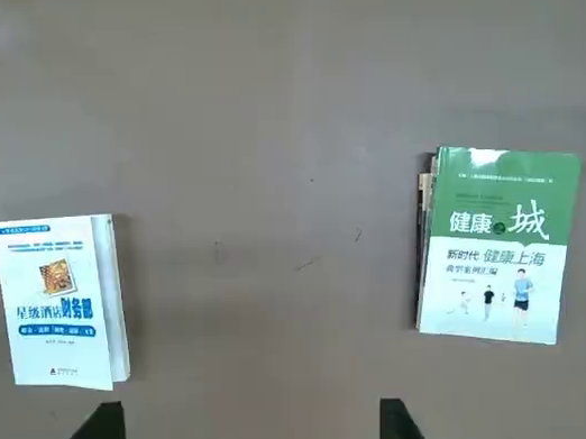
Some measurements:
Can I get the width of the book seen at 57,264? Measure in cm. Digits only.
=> 16
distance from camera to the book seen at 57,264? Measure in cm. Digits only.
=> 59
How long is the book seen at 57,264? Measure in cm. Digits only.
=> 23
